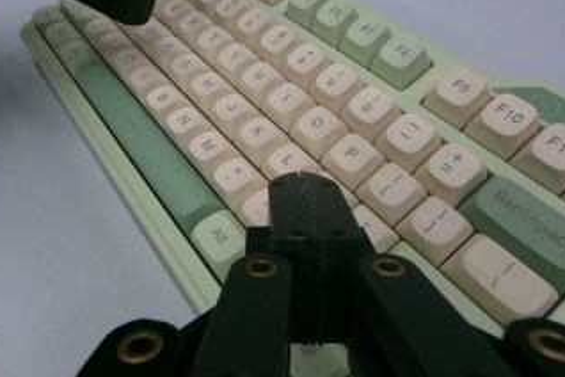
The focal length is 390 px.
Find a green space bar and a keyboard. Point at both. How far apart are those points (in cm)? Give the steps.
Green space bar: at (192, 201), depth ≈ 14.5 cm
Keyboard: at (267, 84), depth ≈ 16.7 cm
Offset in the image plane ≈ 5.7 cm
Depth offset = 16.7 − 14.5 = 2.2 cm
Total distance = √(offset in the image plane² + depth offset²) = √(5.7² + 2.2²) = 6.1 cm
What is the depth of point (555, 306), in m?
0.110
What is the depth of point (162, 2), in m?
0.215
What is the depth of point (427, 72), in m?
0.158
